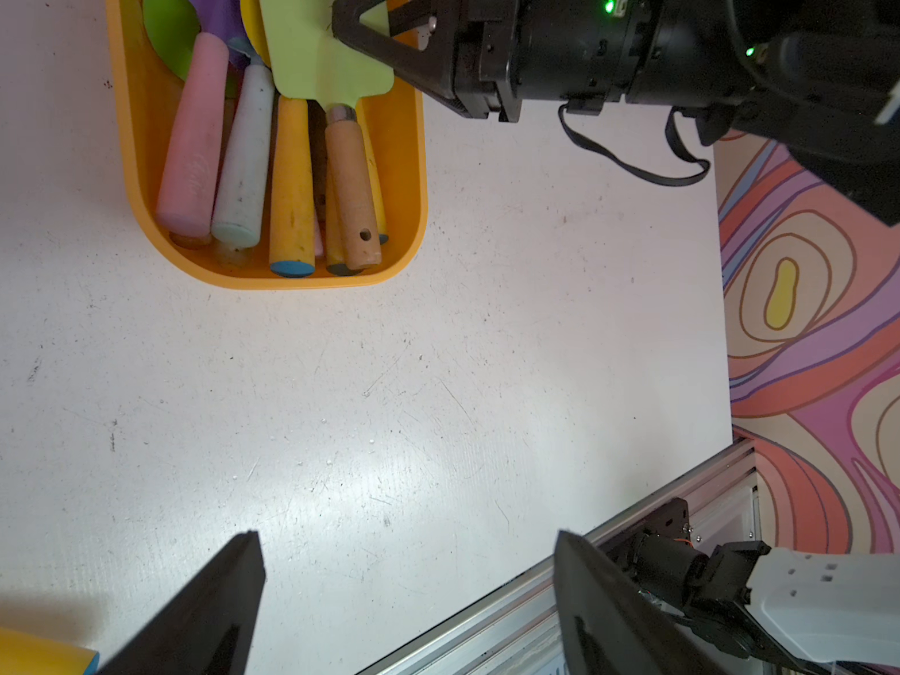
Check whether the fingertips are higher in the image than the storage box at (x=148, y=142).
No.
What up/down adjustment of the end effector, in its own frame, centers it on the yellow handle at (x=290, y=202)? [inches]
Up by 2.1 inches.
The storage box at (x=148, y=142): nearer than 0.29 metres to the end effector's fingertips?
Yes.
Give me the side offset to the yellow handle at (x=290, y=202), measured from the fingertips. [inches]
Left by 2.5 inches.
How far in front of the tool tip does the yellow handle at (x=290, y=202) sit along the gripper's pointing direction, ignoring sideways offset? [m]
0.165 metres.
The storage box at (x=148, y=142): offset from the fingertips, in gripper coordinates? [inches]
Left by 5.4 inches, up by 3.3 inches and forward by 6.5 inches.
